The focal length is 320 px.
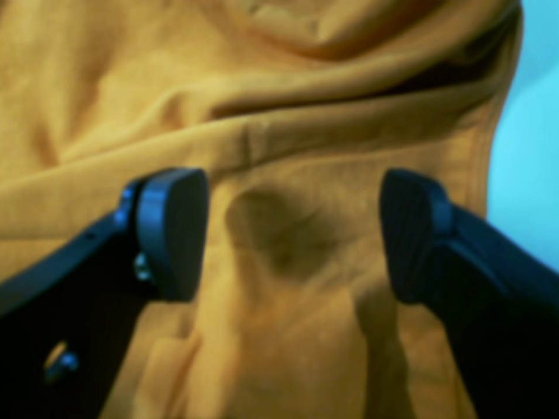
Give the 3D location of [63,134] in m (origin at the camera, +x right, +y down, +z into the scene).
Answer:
(-0.097, -0.034, 0.146)

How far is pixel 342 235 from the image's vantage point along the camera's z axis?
0.136 meters

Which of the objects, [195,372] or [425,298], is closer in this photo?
[425,298]

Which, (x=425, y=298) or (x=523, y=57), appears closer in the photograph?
(x=425, y=298)

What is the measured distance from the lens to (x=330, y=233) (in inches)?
5.34

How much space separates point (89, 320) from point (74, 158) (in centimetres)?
10.2

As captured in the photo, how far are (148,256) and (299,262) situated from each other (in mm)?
73

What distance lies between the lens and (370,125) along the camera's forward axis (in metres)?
0.134

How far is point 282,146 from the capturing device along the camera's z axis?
13.3cm

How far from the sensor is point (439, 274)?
2.85 inches

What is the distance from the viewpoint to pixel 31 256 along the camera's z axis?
0.121 metres

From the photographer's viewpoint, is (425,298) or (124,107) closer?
(425,298)

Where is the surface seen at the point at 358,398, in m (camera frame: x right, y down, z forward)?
(0.033, 0.078, 0.130)

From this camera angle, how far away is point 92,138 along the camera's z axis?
144 millimetres

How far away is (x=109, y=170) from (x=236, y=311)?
0.074 m

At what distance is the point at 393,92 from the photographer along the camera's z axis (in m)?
0.133

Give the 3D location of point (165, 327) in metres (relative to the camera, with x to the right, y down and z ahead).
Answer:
(-0.048, 0.050, 0.136)

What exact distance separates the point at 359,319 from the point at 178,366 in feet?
0.255

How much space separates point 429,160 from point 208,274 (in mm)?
108

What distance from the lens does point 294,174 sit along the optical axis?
0.135m

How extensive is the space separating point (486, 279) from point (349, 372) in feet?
0.294
